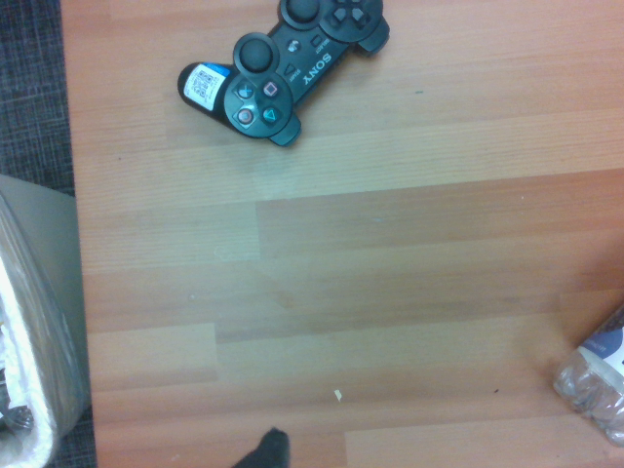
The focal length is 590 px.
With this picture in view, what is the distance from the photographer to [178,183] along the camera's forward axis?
40.6 centimetres

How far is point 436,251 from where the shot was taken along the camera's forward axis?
0.402m

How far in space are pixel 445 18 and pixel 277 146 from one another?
14.5 cm

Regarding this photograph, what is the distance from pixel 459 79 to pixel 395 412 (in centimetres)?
23.1

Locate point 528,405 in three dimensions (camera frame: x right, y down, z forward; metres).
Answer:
(0.143, 0.118, 0.397)

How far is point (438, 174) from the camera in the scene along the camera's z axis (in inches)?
15.93

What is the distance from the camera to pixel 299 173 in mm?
406

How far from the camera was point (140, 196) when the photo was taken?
406 millimetres

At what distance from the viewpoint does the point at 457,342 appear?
1.310 ft

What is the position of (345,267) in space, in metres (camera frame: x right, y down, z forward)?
(0.022, 0.027, 0.403)

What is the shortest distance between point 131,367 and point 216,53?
22.2 cm

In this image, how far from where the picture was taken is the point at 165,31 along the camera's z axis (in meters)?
0.412

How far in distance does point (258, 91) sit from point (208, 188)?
0.258 ft

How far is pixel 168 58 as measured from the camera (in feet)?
1.348

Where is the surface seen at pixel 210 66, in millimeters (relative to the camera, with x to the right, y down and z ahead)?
(-66, -104, 380)

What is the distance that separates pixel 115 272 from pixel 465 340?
0.791ft

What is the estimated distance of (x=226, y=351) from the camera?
40.1 cm

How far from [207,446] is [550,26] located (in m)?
0.367
